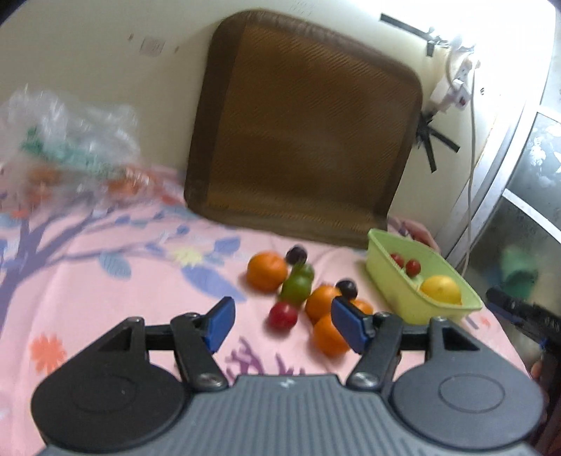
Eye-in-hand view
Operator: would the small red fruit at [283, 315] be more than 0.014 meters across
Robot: Yes
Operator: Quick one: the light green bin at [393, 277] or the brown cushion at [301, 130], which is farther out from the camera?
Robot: The brown cushion
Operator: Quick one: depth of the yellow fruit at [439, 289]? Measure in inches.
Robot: Approx. 11.7 inches
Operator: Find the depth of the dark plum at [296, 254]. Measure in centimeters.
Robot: Approx. 31.9 centimeters
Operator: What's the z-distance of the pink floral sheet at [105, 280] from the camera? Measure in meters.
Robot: Approx. 0.189 meters
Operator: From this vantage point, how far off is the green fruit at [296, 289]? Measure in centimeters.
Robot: Approx. 25.1 centimeters
